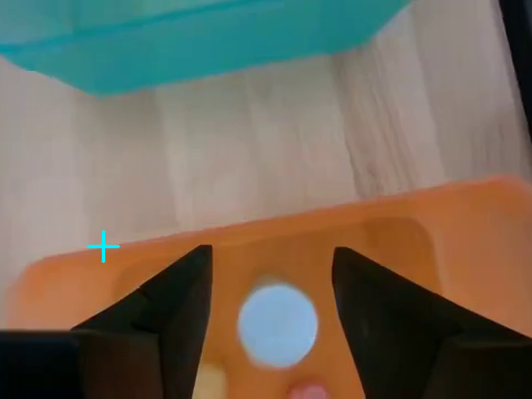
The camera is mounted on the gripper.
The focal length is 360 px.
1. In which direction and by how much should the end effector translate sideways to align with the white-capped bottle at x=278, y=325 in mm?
2 millimeters right
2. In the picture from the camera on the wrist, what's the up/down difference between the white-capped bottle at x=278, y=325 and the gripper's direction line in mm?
23 millimeters down
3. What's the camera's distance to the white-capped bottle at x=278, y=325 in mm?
119 millimeters
